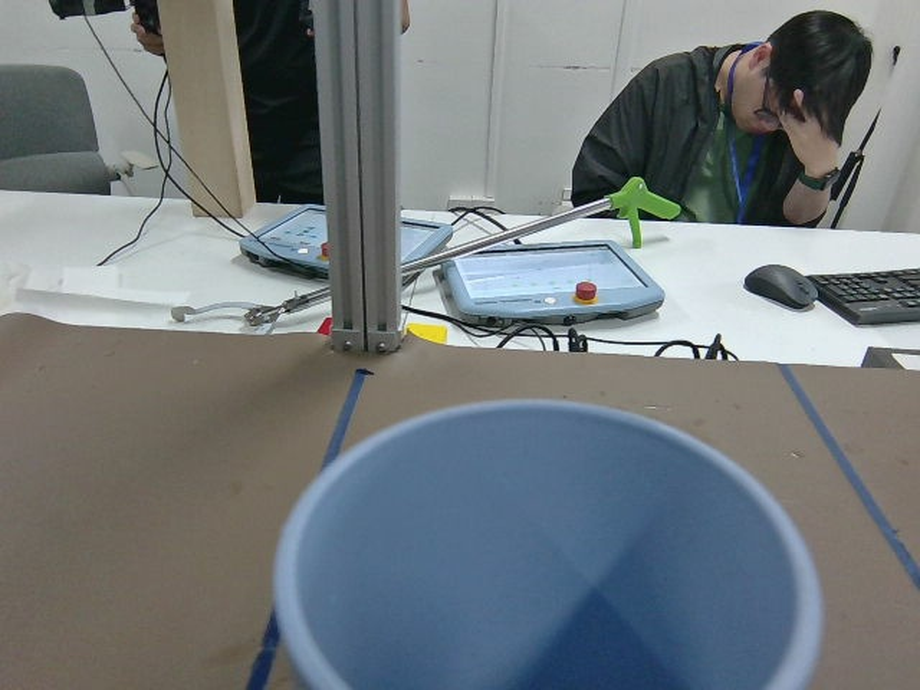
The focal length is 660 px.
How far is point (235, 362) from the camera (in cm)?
61.1
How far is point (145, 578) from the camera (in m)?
0.399
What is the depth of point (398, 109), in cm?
52.8
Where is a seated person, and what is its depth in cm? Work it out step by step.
Position in the image: (746, 130)
Opposite edges: (605, 109), (845, 120)
Apparent size = sqrt((845 - 605)**2 + (120 - 109)**2) = 240 px
Real size ~ 46.6 cm
Depth = focal length * real size / apparent size = 660 * 46.6 / 240 = 128.2 cm
